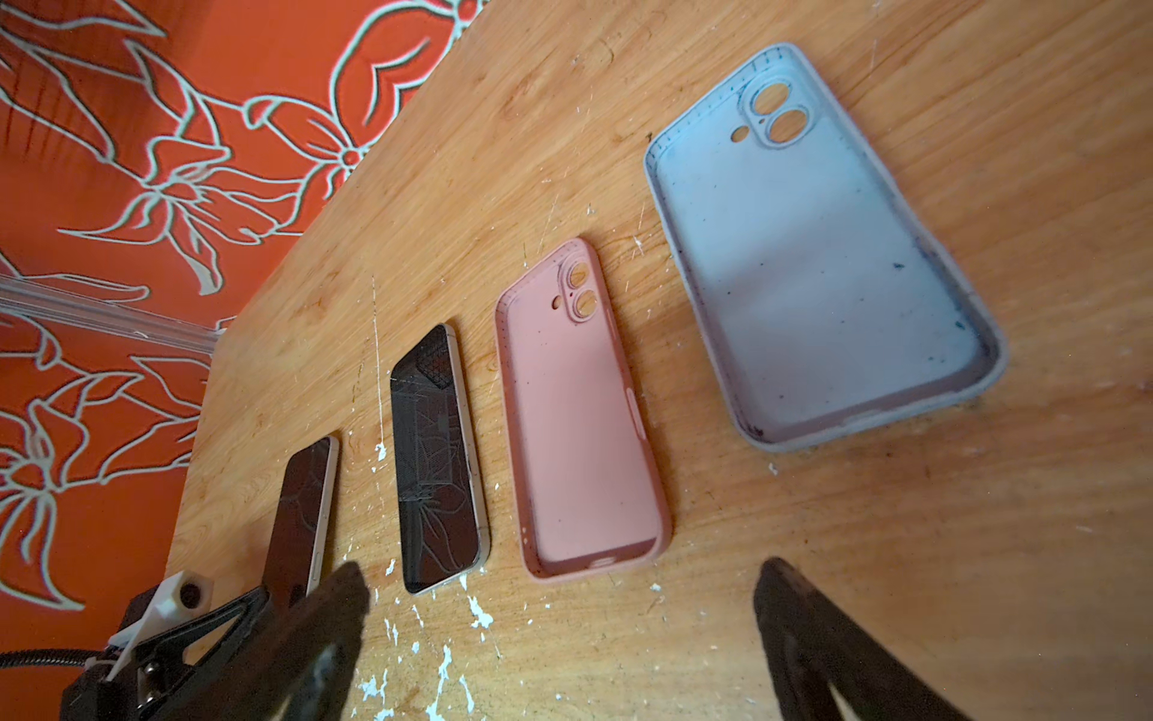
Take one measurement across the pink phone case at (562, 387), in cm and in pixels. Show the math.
Real span ≈ 15.3 cm
Edge pixels: (536, 265), (603, 570)
Span in pixels = √((603 - 536)² + (570 - 265)²) = 312 px
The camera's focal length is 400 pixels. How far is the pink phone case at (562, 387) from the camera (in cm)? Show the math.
Depth = focal length × real span / span in pixels = 400 × 15.3 / 312 = 19.6 cm
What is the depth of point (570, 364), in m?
0.207
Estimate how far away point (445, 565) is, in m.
0.219
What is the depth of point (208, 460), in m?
0.582
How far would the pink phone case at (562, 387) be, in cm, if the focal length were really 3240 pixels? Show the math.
Depth = focal length × real span / span in pixels = 3240 × 15.3 / 312 = 158.9 cm
